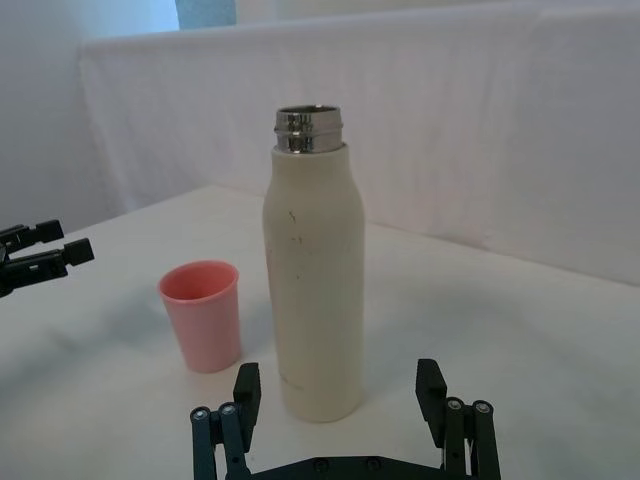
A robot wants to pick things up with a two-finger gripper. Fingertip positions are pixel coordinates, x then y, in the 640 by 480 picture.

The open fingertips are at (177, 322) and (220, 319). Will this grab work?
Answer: No

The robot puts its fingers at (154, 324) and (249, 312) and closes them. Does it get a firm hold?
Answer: Yes

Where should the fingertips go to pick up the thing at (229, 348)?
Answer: [[151, 320], [253, 297]]

